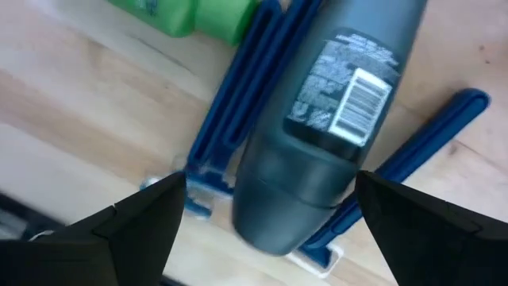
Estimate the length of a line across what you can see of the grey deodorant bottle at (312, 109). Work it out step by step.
Physical span ≈ 4.0 cm
Edges: (273, 90), (374, 140)
Apparent span = √((374 - 273)² + (140 - 90)²) = 113 px
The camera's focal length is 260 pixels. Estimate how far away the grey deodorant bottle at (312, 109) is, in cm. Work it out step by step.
Depth = focal length × physical span / apparent span = 260 × 4.0 / 113 = 9.2 cm
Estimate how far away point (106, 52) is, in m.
0.125
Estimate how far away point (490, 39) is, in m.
0.097
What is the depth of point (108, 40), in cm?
12.3
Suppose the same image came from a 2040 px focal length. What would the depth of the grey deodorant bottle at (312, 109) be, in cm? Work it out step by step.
Depth = focal length × physical span / apparent span = 2040 × 4.0 / 113 = 72.2 cm
